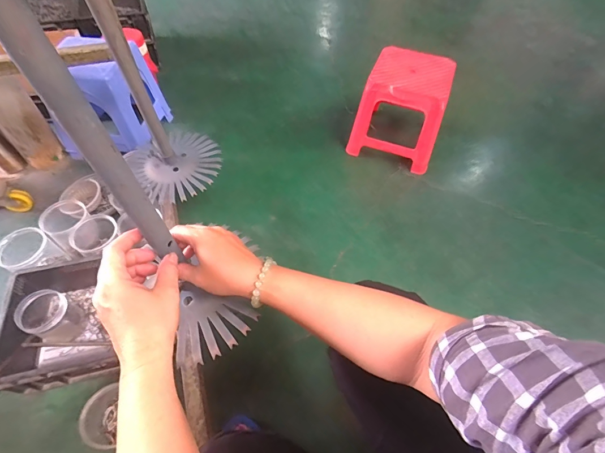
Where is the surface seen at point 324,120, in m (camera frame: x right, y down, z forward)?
(0.082, -0.405, 1.257)

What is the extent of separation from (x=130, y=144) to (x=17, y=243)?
403 millimetres

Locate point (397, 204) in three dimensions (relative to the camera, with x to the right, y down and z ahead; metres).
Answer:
(0.296, -0.069, 1.021)

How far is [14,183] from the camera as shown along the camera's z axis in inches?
39.12

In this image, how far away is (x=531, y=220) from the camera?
3.490 feet

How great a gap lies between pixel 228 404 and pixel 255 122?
0.916 m

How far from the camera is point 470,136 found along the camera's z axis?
4.204 feet

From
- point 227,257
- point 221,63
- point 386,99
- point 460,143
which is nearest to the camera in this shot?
point 227,257

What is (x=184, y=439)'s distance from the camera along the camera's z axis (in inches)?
10.65

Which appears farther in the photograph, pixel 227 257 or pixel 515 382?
pixel 227 257

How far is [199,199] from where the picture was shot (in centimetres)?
105.2

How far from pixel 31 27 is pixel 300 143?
39.48 inches

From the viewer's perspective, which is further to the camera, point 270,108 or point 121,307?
point 270,108

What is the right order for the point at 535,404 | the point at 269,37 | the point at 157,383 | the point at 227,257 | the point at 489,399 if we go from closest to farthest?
the point at 535,404, the point at 489,399, the point at 157,383, the point at 227,257, the point at 269,37

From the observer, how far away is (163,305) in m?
0.307

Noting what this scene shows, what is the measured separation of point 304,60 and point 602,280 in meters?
1.311

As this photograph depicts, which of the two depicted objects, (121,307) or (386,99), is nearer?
(121,307)

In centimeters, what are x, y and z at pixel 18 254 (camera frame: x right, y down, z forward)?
(-72.0, 7.0, 83.2)

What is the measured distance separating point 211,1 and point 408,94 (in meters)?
1.434

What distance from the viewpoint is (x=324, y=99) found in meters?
1.300

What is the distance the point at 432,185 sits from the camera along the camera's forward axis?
3.558 feet

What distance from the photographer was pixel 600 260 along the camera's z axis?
0.954 m

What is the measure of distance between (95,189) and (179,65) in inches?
32.94
